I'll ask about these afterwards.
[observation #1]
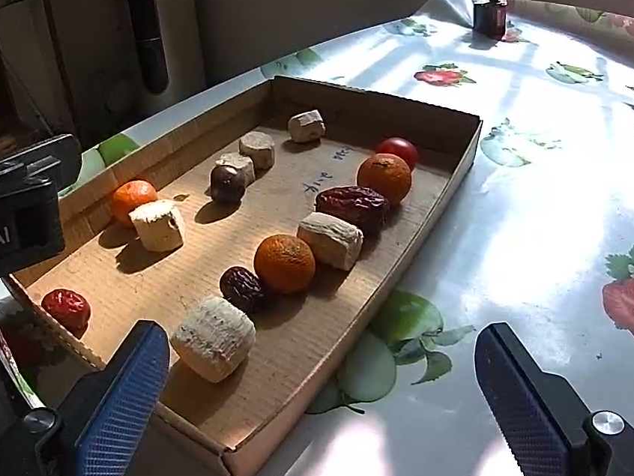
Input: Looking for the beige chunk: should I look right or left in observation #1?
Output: Left
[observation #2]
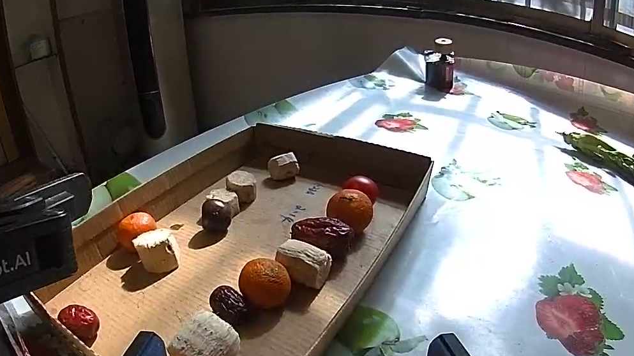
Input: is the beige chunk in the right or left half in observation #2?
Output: Left
